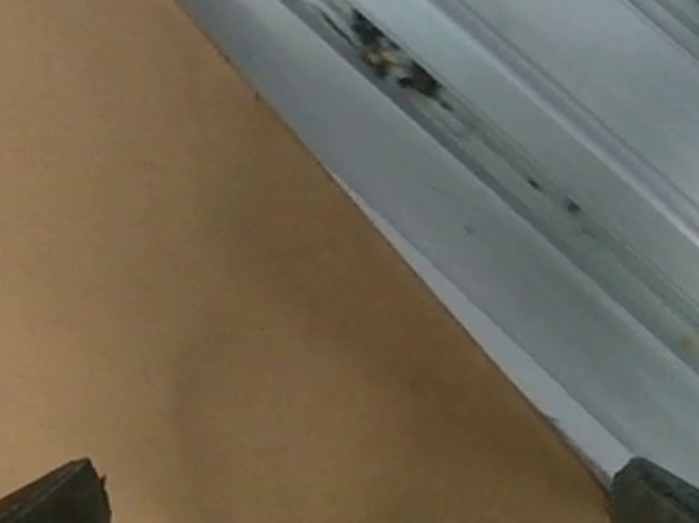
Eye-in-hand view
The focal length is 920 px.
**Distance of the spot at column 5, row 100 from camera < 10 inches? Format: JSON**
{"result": true}

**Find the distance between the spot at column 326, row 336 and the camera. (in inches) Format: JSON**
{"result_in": 6.4}

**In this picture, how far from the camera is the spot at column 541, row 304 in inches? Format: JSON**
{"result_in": 6.7}

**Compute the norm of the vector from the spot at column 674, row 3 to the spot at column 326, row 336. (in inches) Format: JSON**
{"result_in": 3.7}

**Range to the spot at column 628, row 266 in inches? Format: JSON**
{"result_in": 6.5}

